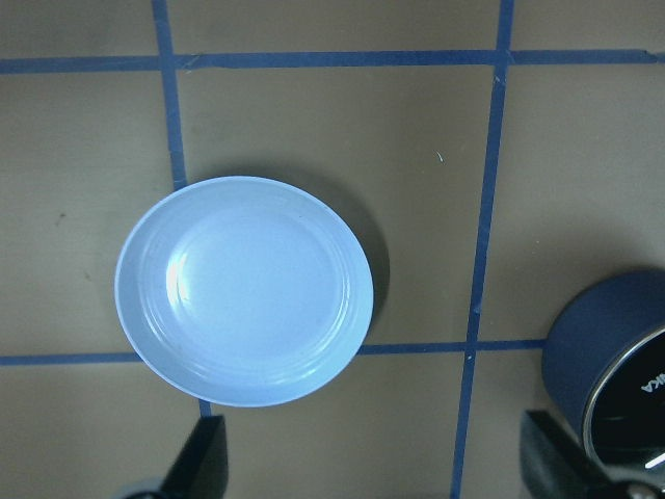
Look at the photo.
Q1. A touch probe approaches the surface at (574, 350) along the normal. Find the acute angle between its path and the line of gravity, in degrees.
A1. 90

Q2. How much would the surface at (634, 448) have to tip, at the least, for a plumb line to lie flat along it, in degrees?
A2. 73

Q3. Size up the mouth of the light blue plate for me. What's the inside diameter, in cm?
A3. 19.5

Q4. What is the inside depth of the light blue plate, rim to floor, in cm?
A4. 1.9

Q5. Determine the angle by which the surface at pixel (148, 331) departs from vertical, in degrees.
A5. 47

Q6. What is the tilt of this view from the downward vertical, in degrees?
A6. 21

